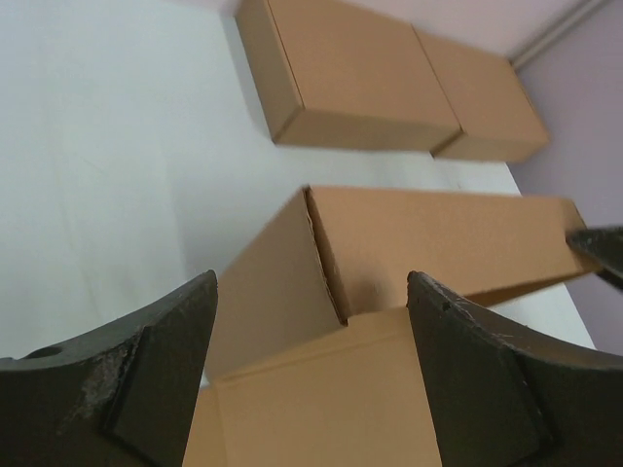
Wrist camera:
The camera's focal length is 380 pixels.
What's the distance from my viewpoint to the point at (x=573, y=329)?
Answer:
Approximately 0.569 m.
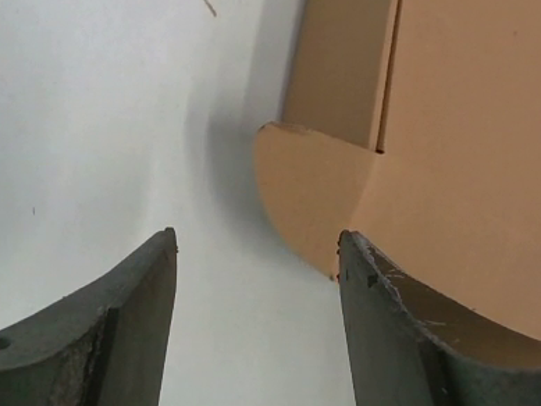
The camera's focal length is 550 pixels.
What's the distance from my viewpoint to the point at (x=75, y=232)?
Answer:
Approximately 0.208 m.
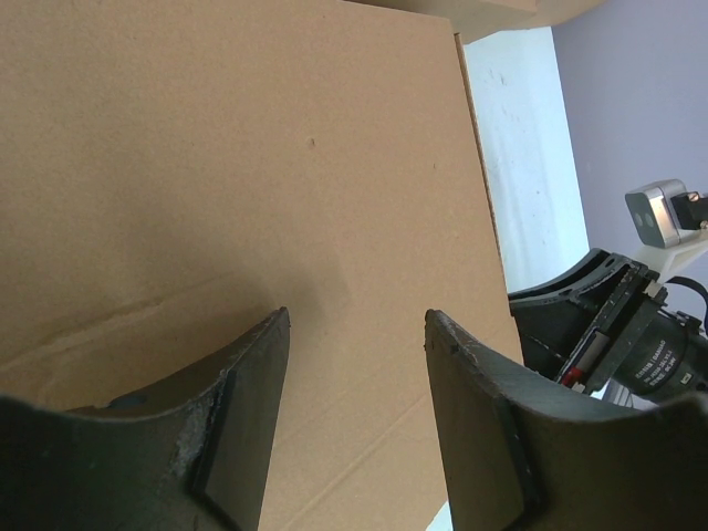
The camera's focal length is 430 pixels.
What's the distance from my viewpoint to the point at (x=496, y=462)?
Answer:
Approximately 0.075 m.
